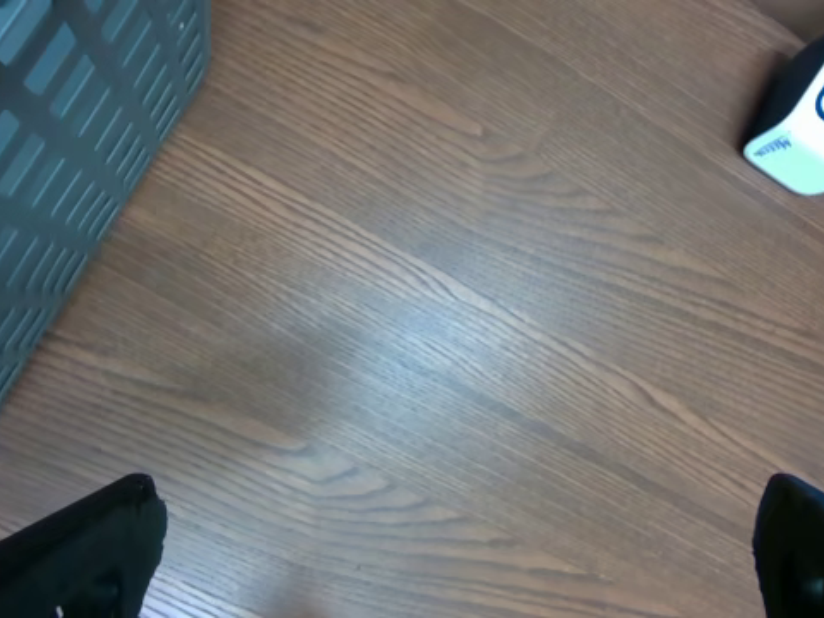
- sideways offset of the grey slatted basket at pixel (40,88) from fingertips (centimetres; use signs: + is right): -13.7
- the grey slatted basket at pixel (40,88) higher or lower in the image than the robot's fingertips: higher
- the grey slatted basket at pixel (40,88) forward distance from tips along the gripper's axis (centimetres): 13.6
